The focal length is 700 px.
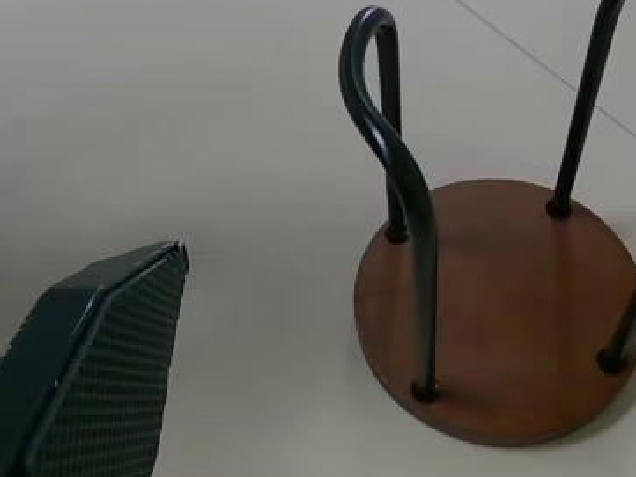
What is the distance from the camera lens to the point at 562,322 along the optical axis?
24.2cm

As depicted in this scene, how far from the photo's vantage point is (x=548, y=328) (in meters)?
0.241

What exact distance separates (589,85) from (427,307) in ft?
0.303

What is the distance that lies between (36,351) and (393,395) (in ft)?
0.593

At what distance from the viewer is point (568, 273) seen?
252 millimetres

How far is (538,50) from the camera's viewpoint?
0.323 m

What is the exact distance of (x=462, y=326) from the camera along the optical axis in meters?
0.245

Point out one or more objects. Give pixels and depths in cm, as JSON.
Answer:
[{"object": "holder", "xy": [504, 305], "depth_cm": 24.8}]

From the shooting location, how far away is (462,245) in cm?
26.3

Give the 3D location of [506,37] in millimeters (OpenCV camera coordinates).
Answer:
(93, -99, 334)

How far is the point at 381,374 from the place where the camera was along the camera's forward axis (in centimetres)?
24.0

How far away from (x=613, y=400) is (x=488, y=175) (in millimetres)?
101

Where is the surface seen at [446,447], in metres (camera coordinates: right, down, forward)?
(0.042, 0.068, 0.229)

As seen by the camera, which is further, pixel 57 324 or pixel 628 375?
pixel 628 375

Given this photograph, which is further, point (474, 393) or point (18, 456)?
point (474, 393)

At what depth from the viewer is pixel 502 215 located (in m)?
0.269

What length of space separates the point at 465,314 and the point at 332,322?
4.8 centimetres
